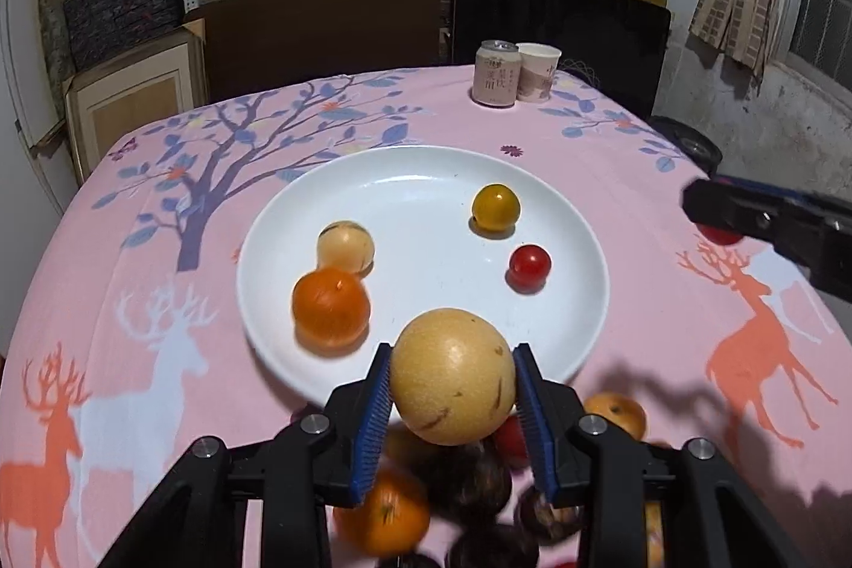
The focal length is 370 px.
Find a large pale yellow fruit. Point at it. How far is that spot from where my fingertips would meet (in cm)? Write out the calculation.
Where the fingertips would meet: at (451, 360), depth ≈ 13.1 cm
Large pale yellow fruit: at (452, 367), depth ≈ 9.6 cm
Forward = object depth - fingertip depth = 9.6 - 13.1 = -3.5 cm
Right of the fingertips ≈ 0.0 cm
Down from the fingertips ≈ -0.7 cm
Total distance = √(forward² + right² + down²) = √((-3.5)² + 0.0² + (-0.7)²) = 3.6 cm
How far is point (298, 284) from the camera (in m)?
0.199
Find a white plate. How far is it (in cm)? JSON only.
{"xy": [413, 196], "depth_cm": 32.5}
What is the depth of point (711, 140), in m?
1.292
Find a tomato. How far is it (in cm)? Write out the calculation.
Pixel: (530, 264)
Edge pixels: (524, 292), (534, 245)
Apparent size = √((534 - 524)² + (292 - 245)²) = 48 px
Real size ≈ 3.3 cm
Depth = focal length × real size / apparent size = 370 × 3.3 / 48 = 25.4 cm
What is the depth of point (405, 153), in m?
0.333
